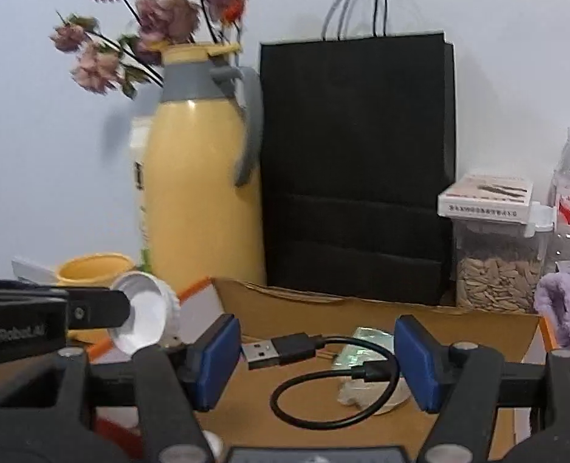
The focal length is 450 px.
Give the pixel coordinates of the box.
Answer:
[378,302]

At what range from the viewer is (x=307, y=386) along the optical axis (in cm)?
38.7

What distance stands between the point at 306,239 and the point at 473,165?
9.72 inches

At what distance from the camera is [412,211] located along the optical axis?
0.510 metres

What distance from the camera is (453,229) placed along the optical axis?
51.9cm

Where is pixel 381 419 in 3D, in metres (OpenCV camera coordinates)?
(0.075, 0.152, 0.336)

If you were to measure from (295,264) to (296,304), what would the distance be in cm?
18.2

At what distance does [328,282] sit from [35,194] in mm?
889

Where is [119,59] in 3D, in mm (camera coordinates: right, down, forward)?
(-235, -237, 571)

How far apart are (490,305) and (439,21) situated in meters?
0.377

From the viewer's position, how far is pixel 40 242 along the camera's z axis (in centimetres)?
111.9

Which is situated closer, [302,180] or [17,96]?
[302,180]

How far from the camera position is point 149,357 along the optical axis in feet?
0.305

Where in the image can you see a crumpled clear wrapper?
[355,355]

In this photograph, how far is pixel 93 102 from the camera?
0.883 meters

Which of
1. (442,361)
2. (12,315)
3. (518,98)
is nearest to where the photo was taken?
(442,361)

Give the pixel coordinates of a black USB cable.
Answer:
(296, 348)

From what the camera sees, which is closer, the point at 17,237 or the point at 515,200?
the point at 515,200

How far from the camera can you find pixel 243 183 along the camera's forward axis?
47.7cm

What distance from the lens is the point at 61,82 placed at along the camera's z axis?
927 millimetres
